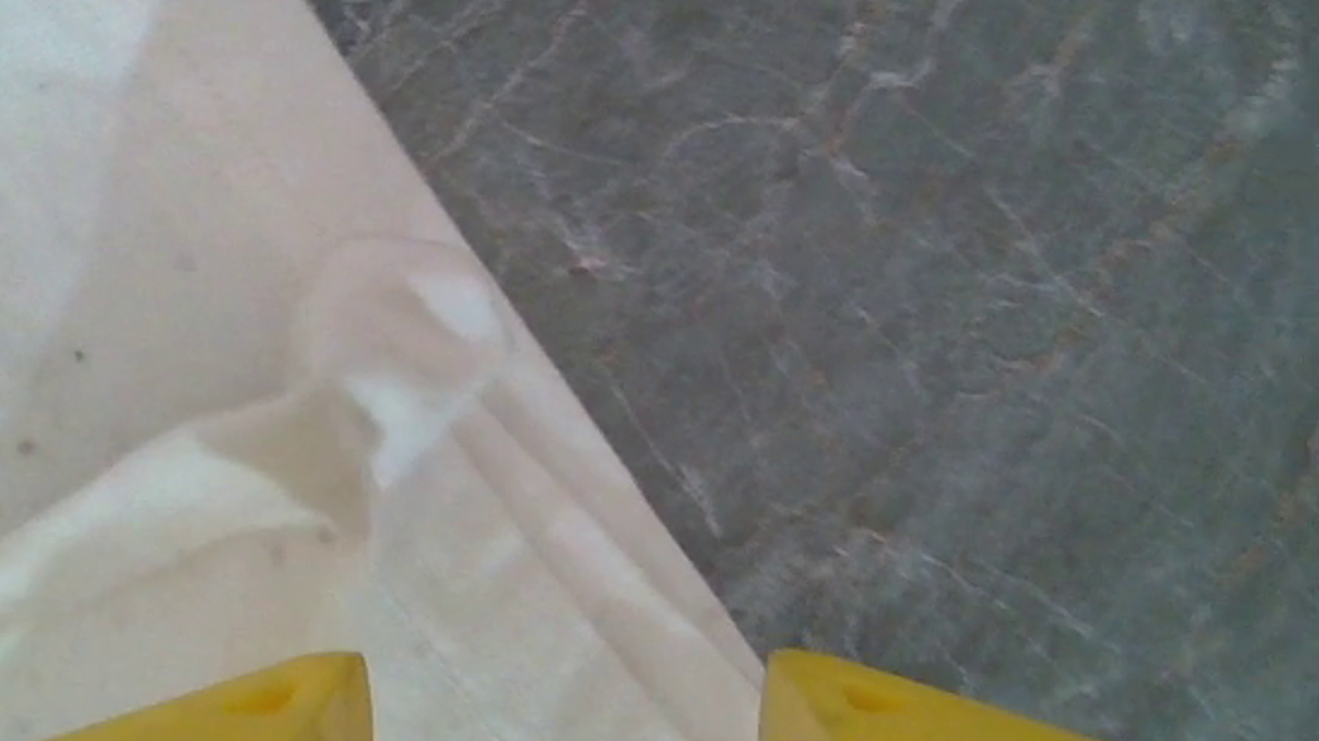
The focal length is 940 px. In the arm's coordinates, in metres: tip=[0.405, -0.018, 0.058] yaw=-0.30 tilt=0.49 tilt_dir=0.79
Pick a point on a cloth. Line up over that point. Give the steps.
Cloth: pixel (104, 205)
Where the gripper would land: (498, 580)
Gap right in the picture ≈ -0.050 m
Gap up in the picture ≈ 0.051 m
Picture right, in the arm's axes = (cos(yaw), sin(yaw)) = (cos(-0.30), sin(-0.30)) = (0.955, -0.296)
Picture up, in the arm's axes = (-sin(yaw), cos(yaw)) = (0.296, 0.955)
Move = gap right × picture right + gap up × picture up = -0.050 × (0.955, -0.296) + 0.051 × (0.296, 0.955) = (-0.033, 0.064) m
Target = tip + move = (0.405, -0.018) + (-0.033, 0.064) = (0.372, 0.046) m
Distance to move = √((-0.033)² + 0.064²) = 0.072 m
Lined up to begin with (within 0.02 m)? 0.072 ≥ 0.02, so no
